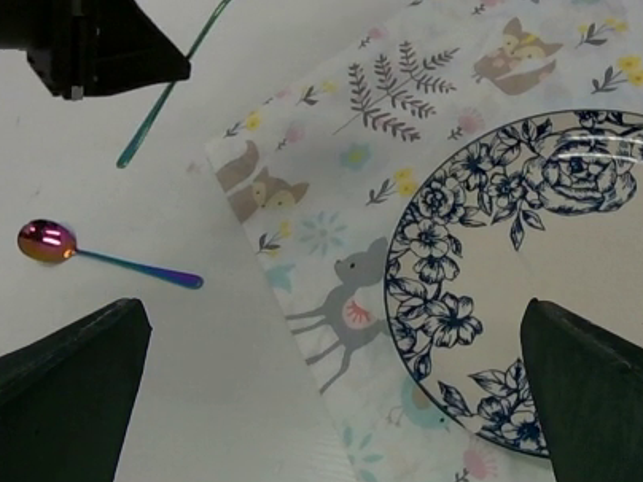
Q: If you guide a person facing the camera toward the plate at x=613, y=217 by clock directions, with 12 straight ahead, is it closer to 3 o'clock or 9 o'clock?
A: 9 o'clock
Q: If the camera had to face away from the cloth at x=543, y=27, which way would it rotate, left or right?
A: left
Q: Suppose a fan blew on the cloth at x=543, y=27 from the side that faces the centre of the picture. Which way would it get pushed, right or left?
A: right
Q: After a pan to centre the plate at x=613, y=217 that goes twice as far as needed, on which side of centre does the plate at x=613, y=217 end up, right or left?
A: left
